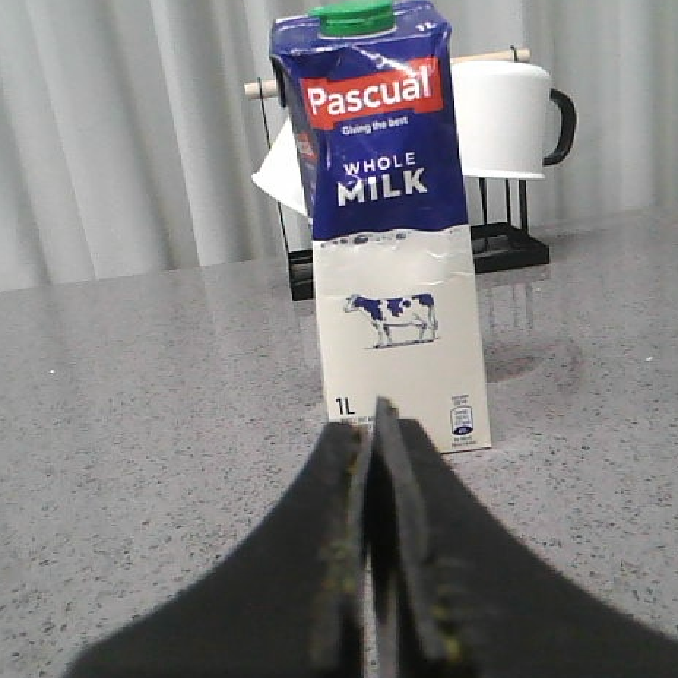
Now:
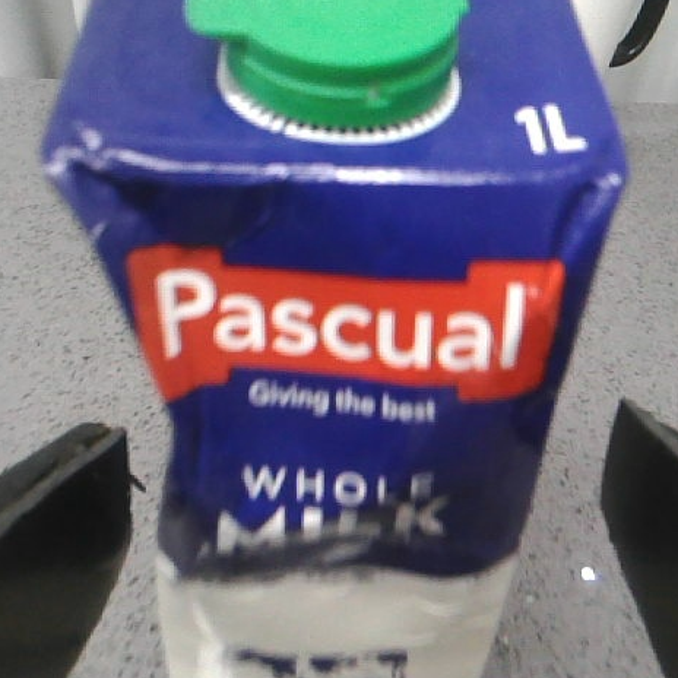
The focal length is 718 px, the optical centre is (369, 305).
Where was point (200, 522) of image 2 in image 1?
[331, 192]
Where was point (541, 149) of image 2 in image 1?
[422, 29]
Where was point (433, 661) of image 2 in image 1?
[448, 306]
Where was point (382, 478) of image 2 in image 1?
[394, 156]
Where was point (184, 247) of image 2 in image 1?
[315, 79]
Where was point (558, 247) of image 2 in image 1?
[434, 52]
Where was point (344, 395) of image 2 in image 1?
[375, 122]
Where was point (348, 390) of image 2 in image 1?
[376, 120]
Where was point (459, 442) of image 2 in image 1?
[419, 135]
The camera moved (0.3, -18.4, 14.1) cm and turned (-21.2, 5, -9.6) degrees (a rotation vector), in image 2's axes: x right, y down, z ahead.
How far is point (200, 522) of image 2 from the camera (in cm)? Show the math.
Same point in image 1: (331, 192)
Lens distortion: small
Without the rotation = (331, 192) rotated by (21.2, -5, 9.6) degrees = (304, -125)
Parallax in y = -125 - 522 = -647 px
Pixels from centre = -125 - 305 = -430 px
Depth = (focal length * move down - pixels from centre * move ahead) / parallax = (718 * (-18.4) - (-430) * 14.1) / (-647) = (-13211.2 - (-6063)) / (-647) = -7148.2 / (-647) = 11.0 cm
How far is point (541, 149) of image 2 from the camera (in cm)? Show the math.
Same point in image 1: (422, 29)
Lens distortion: small
Without the rotation = (422, 29) rotated by (21.2, -5, 9.6) degrees = (447, -330)
Parallax in y = -330 - 149 = -479 px
Pixels from centre = -330 - 305 = -635 px
Depth = (focal length * move down - pixels from centre * move ahead) / parallax = (718 * (-18.4) - (-635) * 14.1) / (-479) = (-13211.2 - (-8953.5)) / (-479) = -4257.7 / (-479) = 8.9 cm
